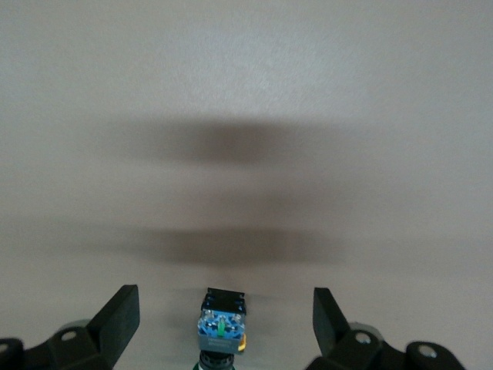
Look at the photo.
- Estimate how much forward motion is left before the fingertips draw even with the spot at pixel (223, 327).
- 0.061m
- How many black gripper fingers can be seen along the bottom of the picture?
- Two
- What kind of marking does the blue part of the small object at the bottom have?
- It has a mottled pattern of blue with lighter patches and a bit of green.
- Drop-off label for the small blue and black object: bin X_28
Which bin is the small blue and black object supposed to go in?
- Bin X_28
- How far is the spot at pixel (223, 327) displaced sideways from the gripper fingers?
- Left: 0.008m
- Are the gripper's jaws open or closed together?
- Open
